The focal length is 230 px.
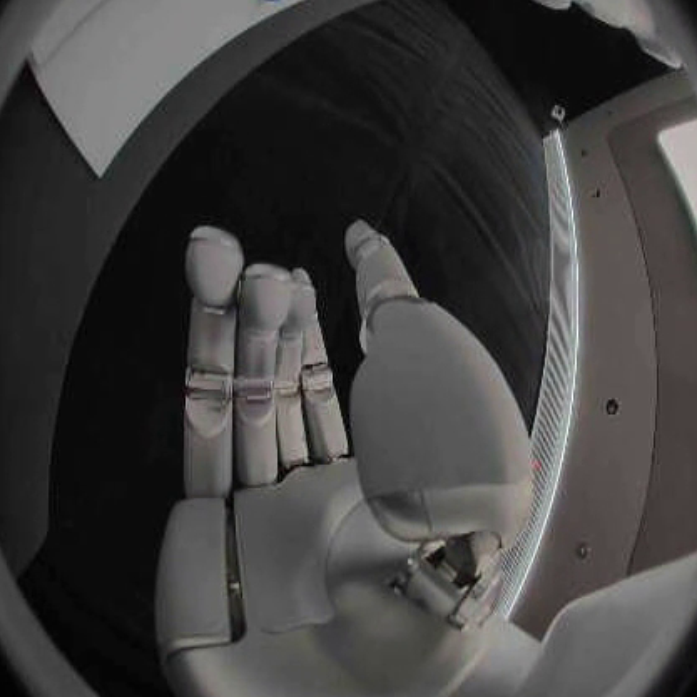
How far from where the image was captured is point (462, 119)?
0.858 metres

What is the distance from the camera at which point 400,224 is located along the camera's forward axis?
27.73 inches

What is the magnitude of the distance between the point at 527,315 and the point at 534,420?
20.25 inches

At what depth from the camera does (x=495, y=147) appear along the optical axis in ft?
3.202

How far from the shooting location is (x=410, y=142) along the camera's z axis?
721 millimetres

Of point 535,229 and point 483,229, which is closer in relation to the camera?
point 483,229

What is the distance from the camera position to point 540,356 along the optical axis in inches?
44.58

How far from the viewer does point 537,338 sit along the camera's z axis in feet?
3.644

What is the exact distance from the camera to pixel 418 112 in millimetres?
740

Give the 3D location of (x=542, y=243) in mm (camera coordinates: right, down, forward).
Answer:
(1420, -588, 1188)

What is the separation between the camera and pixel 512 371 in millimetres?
974

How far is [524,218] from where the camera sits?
1077 millimetres

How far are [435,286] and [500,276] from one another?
1.600 feet

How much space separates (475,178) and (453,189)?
0.223 meters

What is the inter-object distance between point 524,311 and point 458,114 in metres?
0.957

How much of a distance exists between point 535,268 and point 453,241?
0.862 metres

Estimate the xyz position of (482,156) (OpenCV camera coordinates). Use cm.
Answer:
(74.2, -83.4, 91.2)

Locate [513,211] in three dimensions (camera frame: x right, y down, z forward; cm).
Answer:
(100.4, -64.5, 102.4)

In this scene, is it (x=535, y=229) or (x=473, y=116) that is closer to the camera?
(x=473, y=116)

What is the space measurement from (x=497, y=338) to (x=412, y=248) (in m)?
0.576
